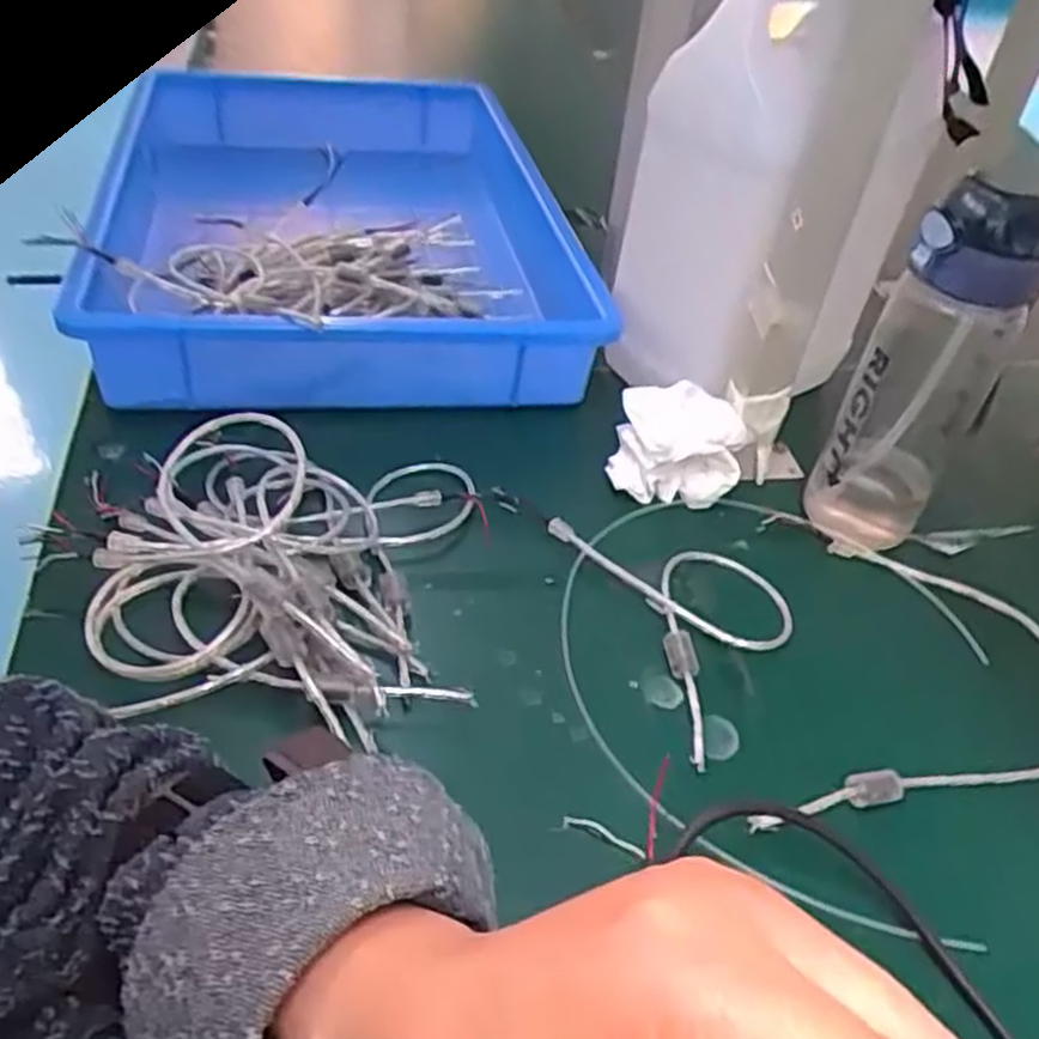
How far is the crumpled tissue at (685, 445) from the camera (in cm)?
60.8
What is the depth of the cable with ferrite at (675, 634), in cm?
53.5
